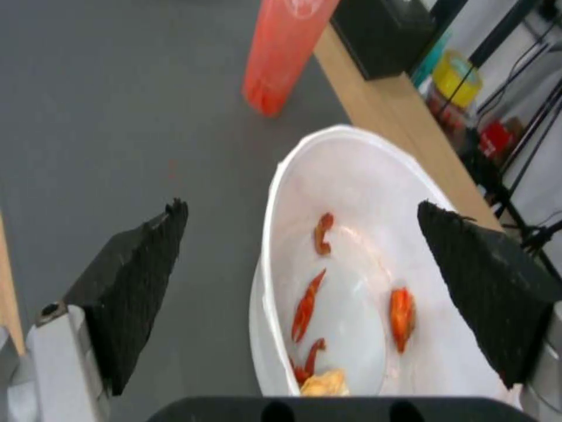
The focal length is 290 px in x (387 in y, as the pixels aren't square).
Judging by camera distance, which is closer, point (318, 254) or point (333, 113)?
point (318, 254)

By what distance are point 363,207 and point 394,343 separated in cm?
11.6

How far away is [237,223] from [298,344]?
0.360ft

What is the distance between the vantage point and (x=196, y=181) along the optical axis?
29.7 centimetres

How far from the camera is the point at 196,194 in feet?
0.95

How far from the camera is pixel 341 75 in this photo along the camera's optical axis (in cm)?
48.0

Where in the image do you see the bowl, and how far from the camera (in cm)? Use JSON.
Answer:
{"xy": [351, 193], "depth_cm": 30.7}

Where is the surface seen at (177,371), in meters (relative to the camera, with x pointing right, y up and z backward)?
(-0.083, -0.097, -0.225)

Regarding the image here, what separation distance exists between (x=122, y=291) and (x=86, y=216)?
20.0 centimetres

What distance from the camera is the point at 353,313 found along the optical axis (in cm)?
30.7

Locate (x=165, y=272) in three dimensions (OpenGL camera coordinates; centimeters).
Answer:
(-4.6, -1.9, -11.1)

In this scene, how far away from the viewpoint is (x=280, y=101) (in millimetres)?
356

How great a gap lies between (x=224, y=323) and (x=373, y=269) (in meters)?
0.18

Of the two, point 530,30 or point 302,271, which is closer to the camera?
point 302,271

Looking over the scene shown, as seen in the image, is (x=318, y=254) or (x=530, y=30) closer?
(x=318, y=254)

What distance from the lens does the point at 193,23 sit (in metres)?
0.39

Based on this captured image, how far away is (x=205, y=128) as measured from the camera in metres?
0.33

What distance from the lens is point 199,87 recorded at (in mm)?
346
